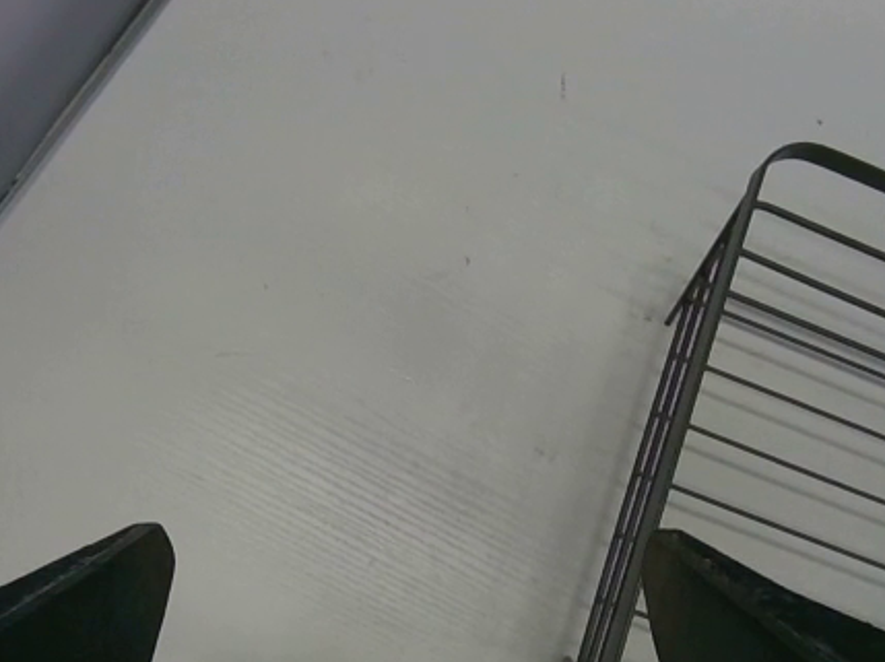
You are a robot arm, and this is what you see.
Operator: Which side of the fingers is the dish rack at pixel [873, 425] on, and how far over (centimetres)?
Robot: right 22.7 centimetres
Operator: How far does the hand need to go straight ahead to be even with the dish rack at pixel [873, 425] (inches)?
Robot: approx. 7.4 inches
